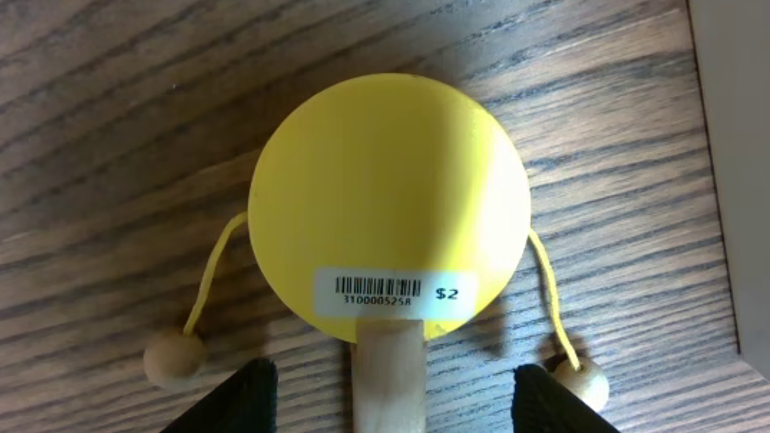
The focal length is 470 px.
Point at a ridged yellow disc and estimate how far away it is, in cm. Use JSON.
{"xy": [390, 188], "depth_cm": 7.7}
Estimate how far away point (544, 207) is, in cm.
9.3
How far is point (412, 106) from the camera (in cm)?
7.3
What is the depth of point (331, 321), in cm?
8.5
